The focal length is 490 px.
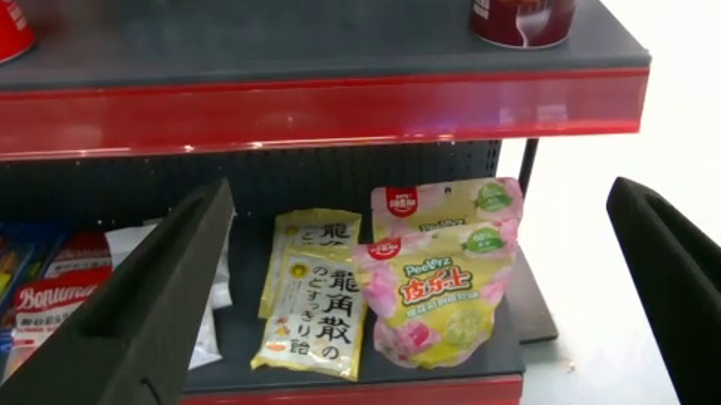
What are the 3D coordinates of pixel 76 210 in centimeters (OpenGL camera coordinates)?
(-44.6, -1.3, -78.9)

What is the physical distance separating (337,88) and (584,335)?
121.4 cm

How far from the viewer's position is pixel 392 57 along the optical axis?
11.71 inches

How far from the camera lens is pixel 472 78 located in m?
0.292

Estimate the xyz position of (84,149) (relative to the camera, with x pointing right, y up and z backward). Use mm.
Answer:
(-164, 31, -299)

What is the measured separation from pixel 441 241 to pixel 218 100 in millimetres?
289

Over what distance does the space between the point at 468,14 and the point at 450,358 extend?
0.422 metres

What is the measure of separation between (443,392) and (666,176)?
5.042ft

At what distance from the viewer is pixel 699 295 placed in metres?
0.087

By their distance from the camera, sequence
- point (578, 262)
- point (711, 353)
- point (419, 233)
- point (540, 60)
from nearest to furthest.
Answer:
point (711, 353), point (540, 60), point (419, 233), point (578, 262)

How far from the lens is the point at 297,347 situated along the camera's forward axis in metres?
0.617

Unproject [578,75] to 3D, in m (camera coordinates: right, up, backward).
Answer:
(0.132, 0.077, -0.294)

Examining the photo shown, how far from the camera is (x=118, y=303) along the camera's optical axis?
3.40 inches

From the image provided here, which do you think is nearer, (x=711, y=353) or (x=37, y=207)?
(x=711, y=353)

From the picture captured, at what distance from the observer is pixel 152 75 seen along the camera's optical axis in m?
0.294

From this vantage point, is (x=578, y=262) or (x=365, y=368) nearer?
(x=365, y=368)

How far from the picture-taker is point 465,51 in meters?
0.302

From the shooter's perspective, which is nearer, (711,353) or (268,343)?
(711,353)

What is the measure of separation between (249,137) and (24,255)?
0.610 m

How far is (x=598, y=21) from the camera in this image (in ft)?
1.079

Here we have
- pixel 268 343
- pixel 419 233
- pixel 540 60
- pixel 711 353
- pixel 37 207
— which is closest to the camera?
pixel 711 353

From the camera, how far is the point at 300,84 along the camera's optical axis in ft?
0.953

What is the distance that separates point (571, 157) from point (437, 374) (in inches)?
56.32
